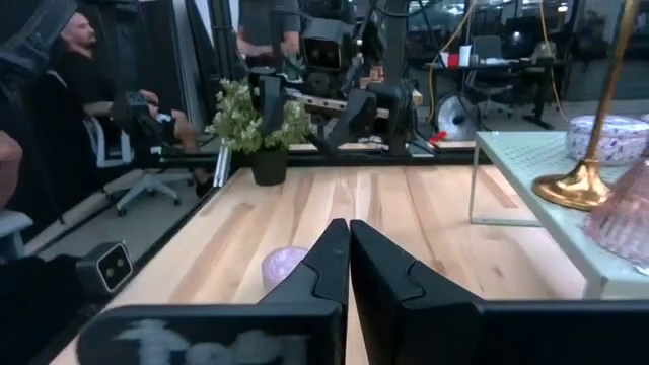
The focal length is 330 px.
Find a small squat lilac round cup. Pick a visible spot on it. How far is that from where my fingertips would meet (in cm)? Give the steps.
Where the fingertips would meet: pixel (355, 236), depth ~ 10.9 cm
Small squat lilac round cup: pixel (282, 260), depth ~ 36.0 cm
Forward = object depth - fingertip depth = 36.0 - 10.9 = 25.1 cm
Right of the fingertips ~ -5.5 cm
Down from the fingertips ~ 6.8 cm
Total distance = sqrt(forward**2 + right**2 + down**2) = sqrt(25.1**2 + (-5.5)**2 + 6.8**2) = 26.6 cm
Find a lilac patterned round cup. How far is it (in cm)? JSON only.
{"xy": [625, 131], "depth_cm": 30.4}
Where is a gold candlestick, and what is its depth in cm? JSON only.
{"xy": [575, 191], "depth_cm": 25.2}
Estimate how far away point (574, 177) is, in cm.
26.0
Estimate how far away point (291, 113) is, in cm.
60.5
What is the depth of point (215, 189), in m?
0.668
